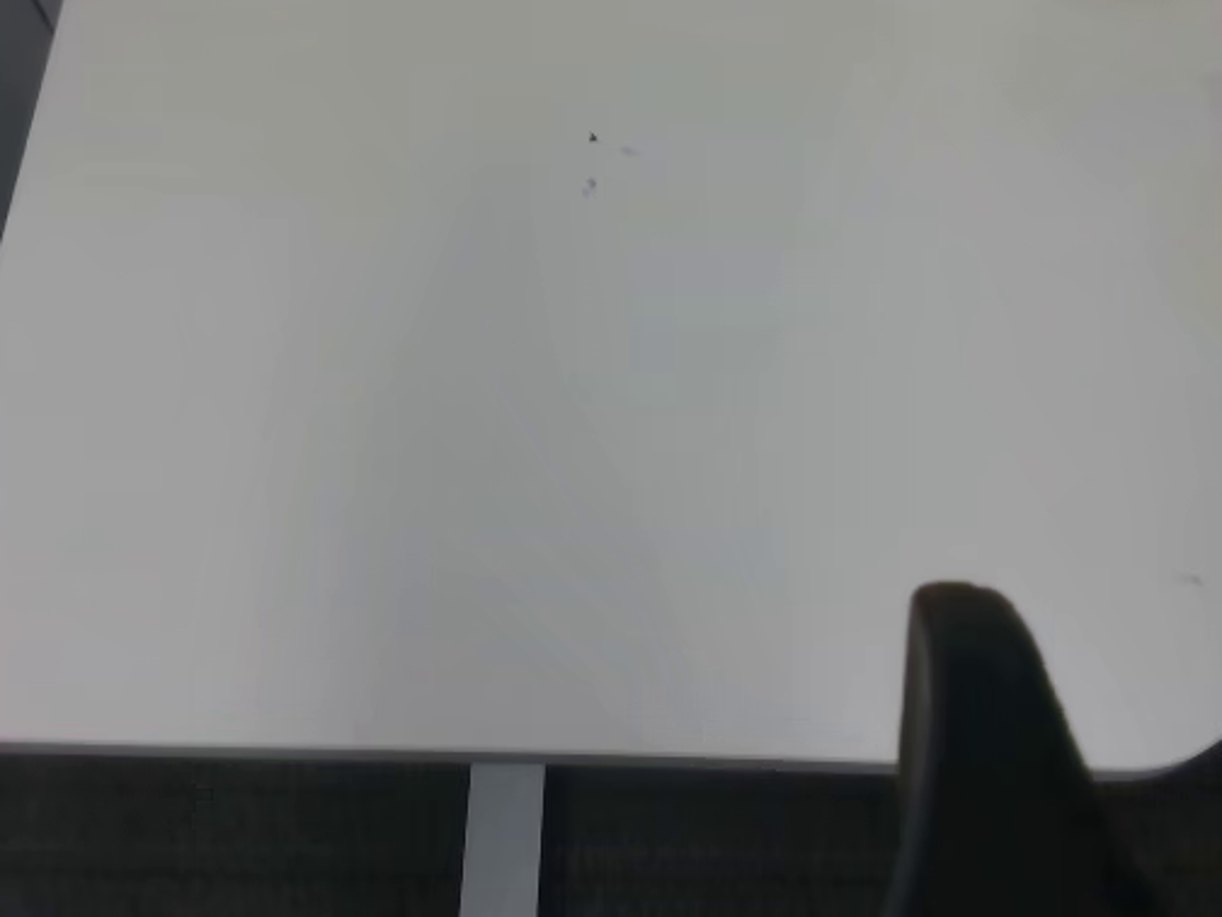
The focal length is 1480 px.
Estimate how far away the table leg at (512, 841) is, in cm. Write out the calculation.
Physical size ≈ 5.8 cm
Endpoints: (467, 838), (540, 843)
Size in pixels = √((540 - 467)² + (843 - 838)²) = 73 px
Depth = focal length · physical size / size in pixels = 1480 · 5.8 / 73 = 117.6 cm
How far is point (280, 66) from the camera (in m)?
0.59
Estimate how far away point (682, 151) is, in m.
0.57
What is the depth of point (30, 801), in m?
1.24
